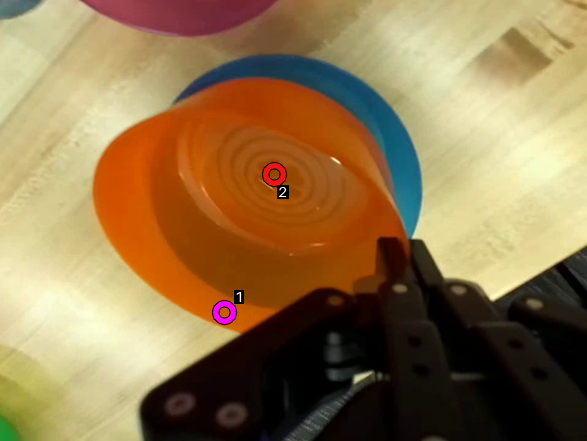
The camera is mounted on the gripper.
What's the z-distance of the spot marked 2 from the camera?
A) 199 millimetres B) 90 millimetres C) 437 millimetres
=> A
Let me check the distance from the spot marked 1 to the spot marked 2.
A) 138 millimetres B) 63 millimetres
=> B
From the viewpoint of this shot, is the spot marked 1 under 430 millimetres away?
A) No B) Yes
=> B
